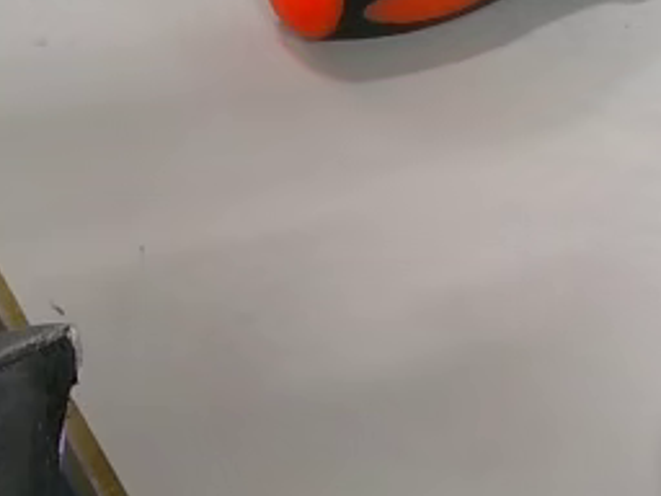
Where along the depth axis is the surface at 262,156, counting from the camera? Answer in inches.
~7.4 inches
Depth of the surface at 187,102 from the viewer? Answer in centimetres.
~19.2 centimetres
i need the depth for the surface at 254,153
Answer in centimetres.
~18.7 centimetres
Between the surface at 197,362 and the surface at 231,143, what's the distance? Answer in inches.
~1.9 inches
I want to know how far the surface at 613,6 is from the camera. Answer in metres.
~0.236 metres
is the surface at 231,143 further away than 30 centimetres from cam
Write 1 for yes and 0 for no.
0
